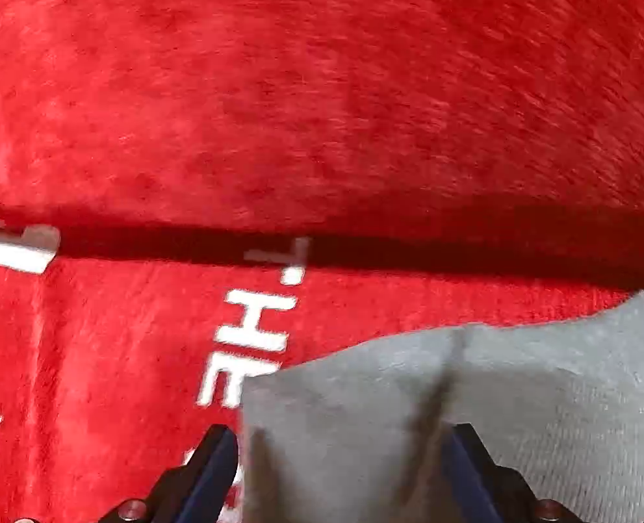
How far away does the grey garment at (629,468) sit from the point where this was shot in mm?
104 millimeters
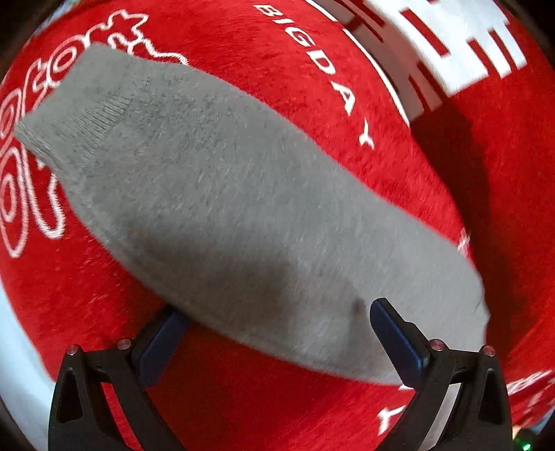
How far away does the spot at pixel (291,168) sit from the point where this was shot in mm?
109 millimeters
